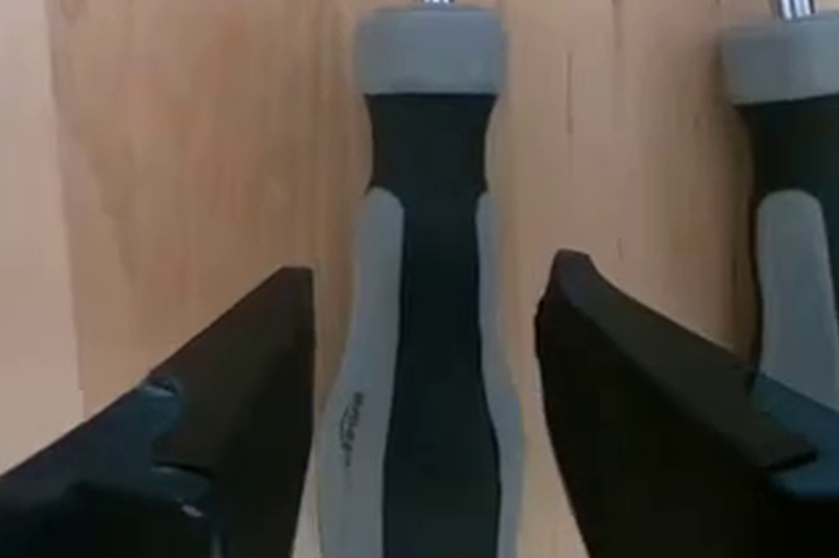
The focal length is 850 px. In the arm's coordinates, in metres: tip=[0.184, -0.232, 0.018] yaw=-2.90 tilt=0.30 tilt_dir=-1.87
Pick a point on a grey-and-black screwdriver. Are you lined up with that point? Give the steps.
Grey-and-black screwdriver: at (420, 281)
Where the gripper would land: (407, 291)
Error right in the picture ≈ 0.002 m
Error up in the picture ≈ 0.001 m
Picture right, in the arm's axes = (cos(yaw), sin(yaw)) = (cos(-2.90), sin(-2.90)) = (-0.971, -0.239)
Picture up, in the arm's axes = (-sin(yaw), cos(yaw)) = (0.239, -0.971)
Move = error right × picture right + error up × picture up = 0.002 × (-0.971, -0.239) + 0.001 × (0.239, -0.971) = (-0.002, -0.001) m
Target = tip + move = (0.184, -0.232) + (-0.002, -0.001) = (0.182, -0.233) m
Distance to move = √((-0.002)² + (-0.001)²) = 0.002 m
Lined up (within 0.02 m)? 0.002 < 0.02, so yes
